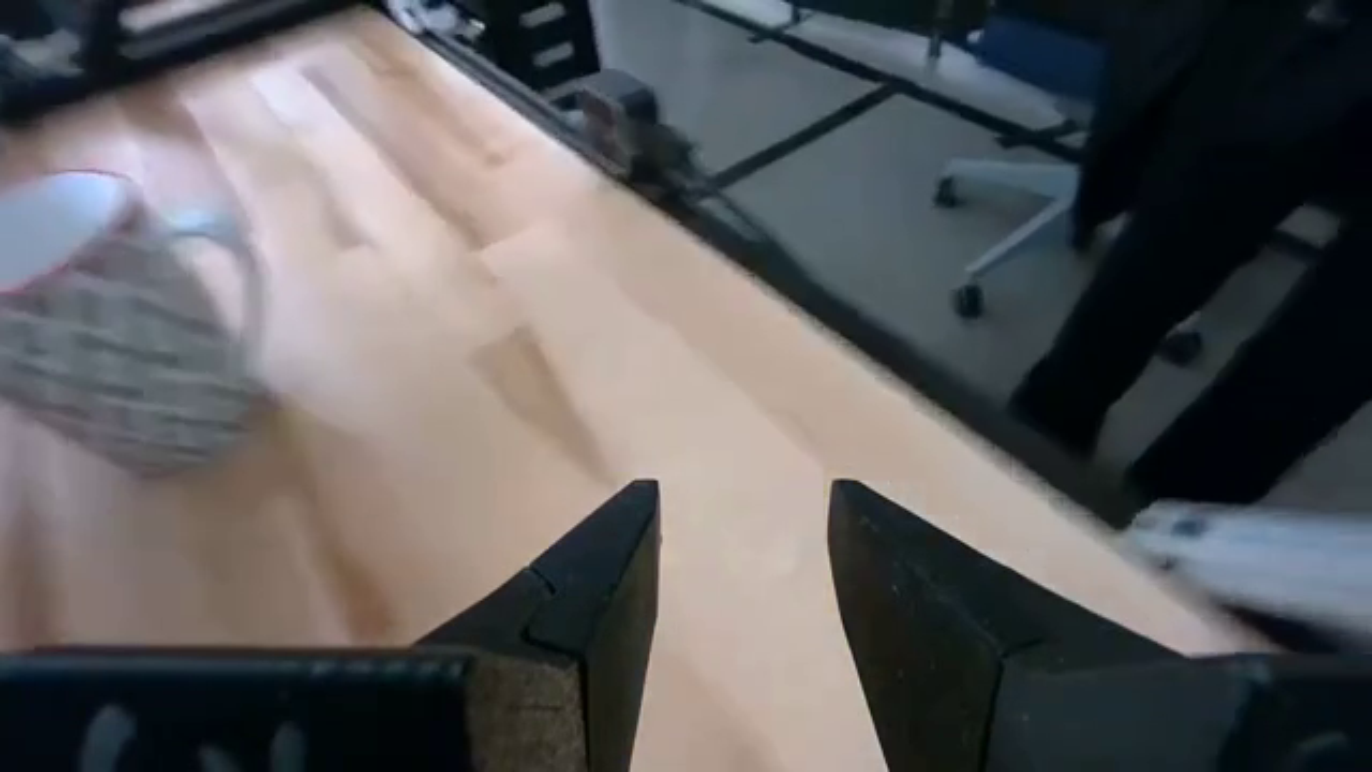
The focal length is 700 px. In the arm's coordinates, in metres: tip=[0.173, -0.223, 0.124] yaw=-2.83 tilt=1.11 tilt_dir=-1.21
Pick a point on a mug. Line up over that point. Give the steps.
Mug: at (108, 322)
Spot straight below the gripper: (766, 762)
Offset right in the picture ≈ -0.219 m
Offset up in the picture ≈ 0.121 m
Picture right, in the arm's axes = (cos(yaw), sin(yaw)) = (cos(-2.83), sin(-2.83)) = (-0.952, -0.307)
Picture up, in the arm's axes = (-sin(yaw), cos(yaw)) = (0.307, -0.952)
Move = offset right * picture right + offset up * picture up = -0.219 * (-0.952, -0.307) + 0.121 * (0.307, -0.952) = (0.246, -0.048) m
New position = tip + move = (0.173, -0.223) + (0.246, -0.048) = (0.419, -0.271) m
Distance to move = sqrt(0.246^2 + (-0.048)^2) = 0.251 m
Lined up before moving (within 0.02 m)? 0.251 >= 0.02, so no
